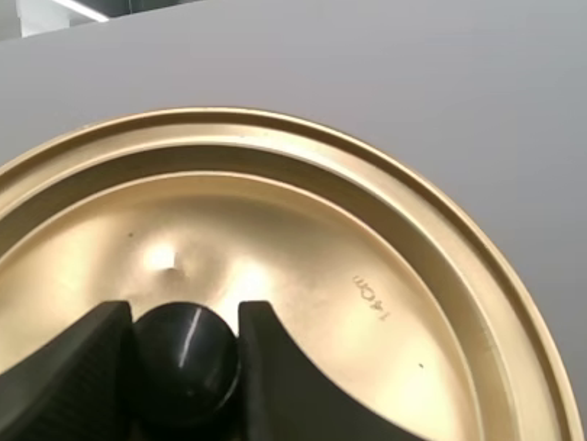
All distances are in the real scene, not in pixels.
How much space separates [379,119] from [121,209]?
0.355 m

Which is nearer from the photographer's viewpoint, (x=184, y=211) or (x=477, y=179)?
(x=184, y=211)

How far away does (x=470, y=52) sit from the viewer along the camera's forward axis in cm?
46.6

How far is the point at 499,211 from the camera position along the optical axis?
0.479 m

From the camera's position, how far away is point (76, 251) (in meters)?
0.152

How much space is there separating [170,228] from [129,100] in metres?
0.378

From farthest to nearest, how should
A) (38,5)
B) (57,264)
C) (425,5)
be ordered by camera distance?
(38,5) → (425,5) → (57,264)

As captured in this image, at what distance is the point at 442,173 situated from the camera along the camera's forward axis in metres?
0.480

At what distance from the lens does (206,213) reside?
0.159 meters

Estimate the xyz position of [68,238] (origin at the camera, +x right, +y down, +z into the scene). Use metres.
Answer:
(-0.063, 0.005, 0.154)

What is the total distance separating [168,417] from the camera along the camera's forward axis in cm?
10.8

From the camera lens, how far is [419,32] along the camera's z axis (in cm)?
46.9

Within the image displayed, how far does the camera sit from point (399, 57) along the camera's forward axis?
473 millimetres

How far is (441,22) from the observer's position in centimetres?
46.6

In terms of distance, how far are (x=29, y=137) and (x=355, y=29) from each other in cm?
31.8

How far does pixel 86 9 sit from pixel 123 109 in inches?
184.51

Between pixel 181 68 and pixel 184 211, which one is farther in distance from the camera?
pixel 181 68

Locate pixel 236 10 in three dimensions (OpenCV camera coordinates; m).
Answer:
(-0.049, -0.183, 0.479)

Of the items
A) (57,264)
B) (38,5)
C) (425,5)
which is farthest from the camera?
(38,5)

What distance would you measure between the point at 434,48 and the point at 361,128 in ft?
0.289

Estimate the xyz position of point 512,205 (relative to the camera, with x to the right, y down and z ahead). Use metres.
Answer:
(0.179, -0.013, 0.478)

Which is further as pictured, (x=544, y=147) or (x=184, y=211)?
(x=544, y=147)

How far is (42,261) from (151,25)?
0.390m
